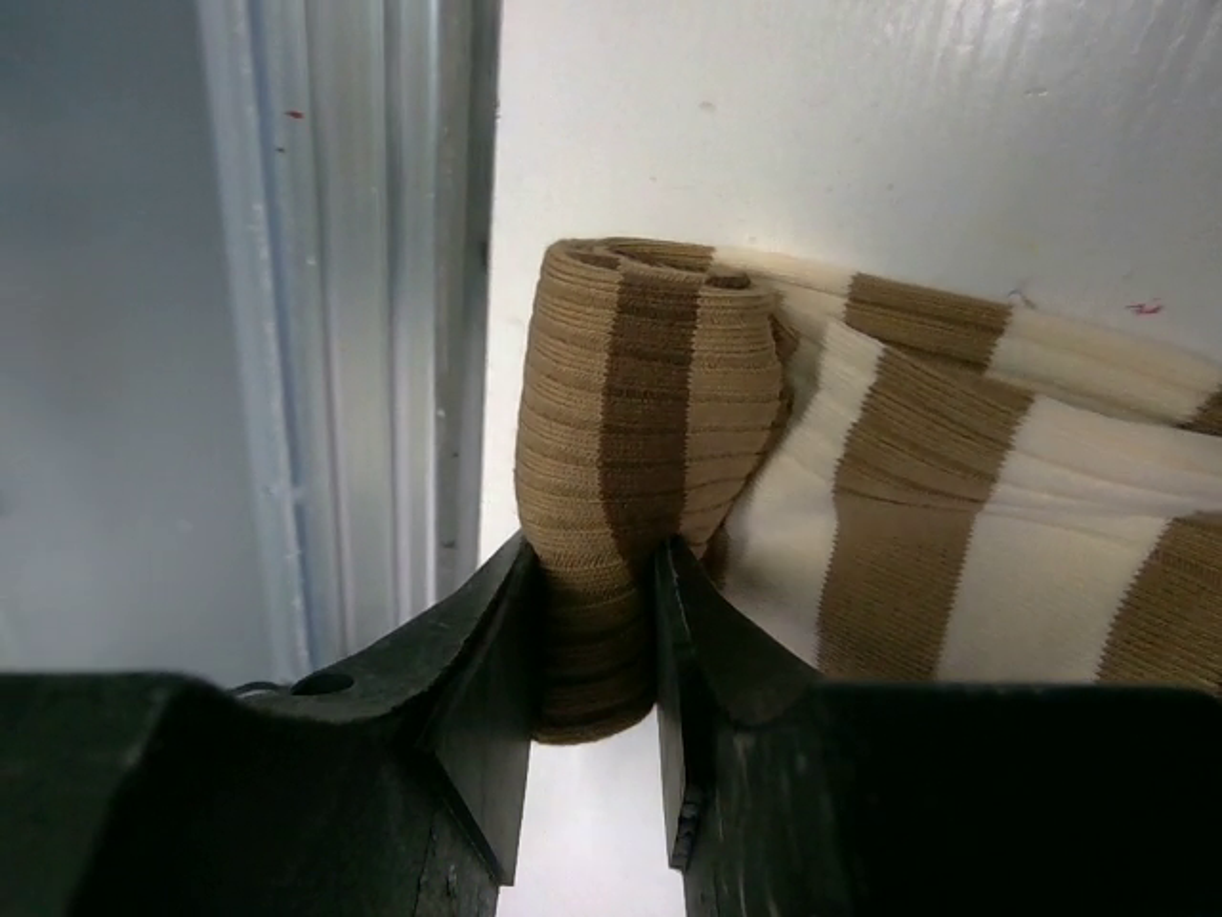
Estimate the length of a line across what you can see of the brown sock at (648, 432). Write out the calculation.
True size: about 9.1 cm
Opposite edges: (614, 734), (670, 242)
Apparent size = sqrt((670 - 614)^2 + (734 - 242)^2) = 495 px
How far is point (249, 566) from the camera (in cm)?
28.4
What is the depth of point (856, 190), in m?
0.120
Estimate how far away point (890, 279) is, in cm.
12.1
